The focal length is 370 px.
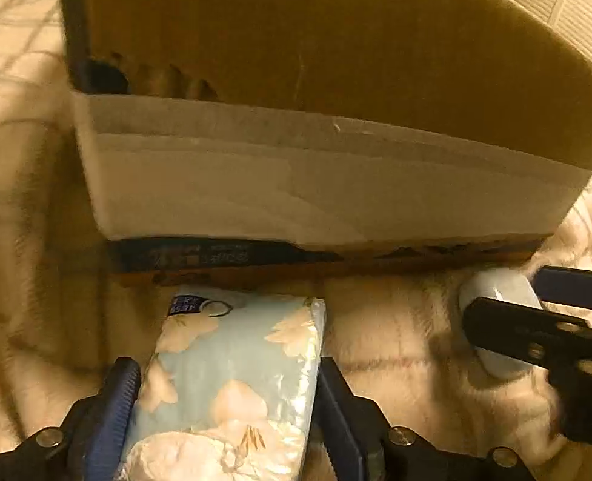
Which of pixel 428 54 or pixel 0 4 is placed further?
pixel 0 4

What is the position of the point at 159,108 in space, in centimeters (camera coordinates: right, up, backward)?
(-2.8, 2.9, -7.3)

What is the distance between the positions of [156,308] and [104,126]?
7.0 centimetres

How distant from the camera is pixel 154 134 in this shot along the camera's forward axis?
77 mm

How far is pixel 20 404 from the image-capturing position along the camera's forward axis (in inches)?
3.68

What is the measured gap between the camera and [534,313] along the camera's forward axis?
0.113 meters

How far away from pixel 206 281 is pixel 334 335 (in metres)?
0.049

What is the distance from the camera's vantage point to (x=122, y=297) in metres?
0.120

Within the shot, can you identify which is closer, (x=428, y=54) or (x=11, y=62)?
(x=428, y=54)

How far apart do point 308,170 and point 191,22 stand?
0.152ft

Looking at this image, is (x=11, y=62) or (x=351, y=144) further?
(x=11, y=62)

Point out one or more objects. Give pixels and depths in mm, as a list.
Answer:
- cardboard box (298, 56): 72 mm
- light blue flowered tissue pack (231, 401): 92 mm
- case (498, 285): 146 mm

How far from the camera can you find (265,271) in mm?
121

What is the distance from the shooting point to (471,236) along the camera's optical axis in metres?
0.136

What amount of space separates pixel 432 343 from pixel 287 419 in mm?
72

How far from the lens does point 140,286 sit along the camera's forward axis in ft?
0.391

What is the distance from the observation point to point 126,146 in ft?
0.255

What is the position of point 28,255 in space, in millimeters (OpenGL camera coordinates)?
(-93, -4, -106)
